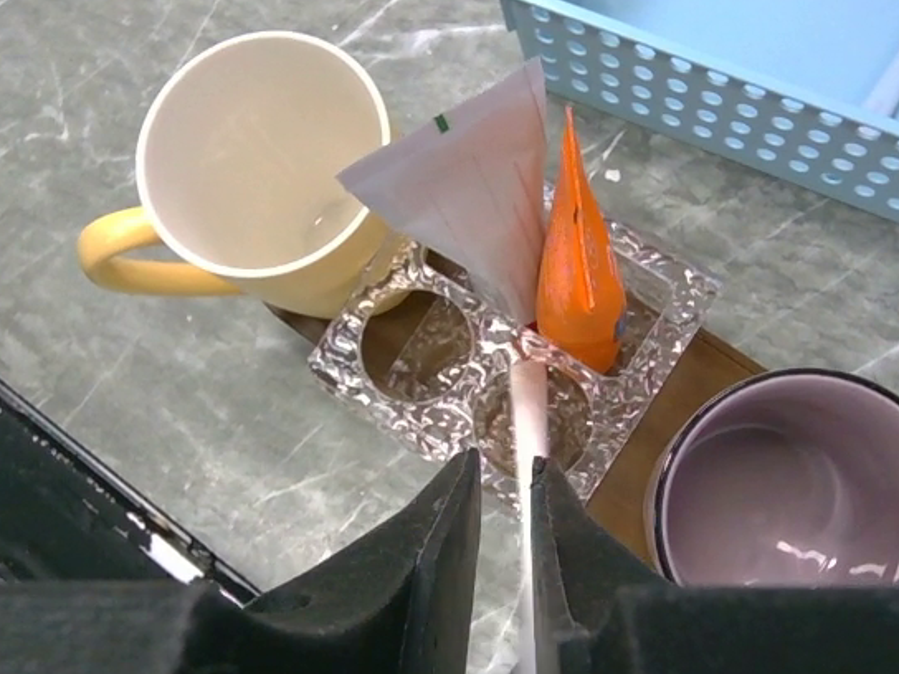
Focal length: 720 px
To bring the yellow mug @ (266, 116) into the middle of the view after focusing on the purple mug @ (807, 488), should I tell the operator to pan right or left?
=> left
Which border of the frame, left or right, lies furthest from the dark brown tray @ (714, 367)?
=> left
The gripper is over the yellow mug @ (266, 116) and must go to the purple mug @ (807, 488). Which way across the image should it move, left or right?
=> right
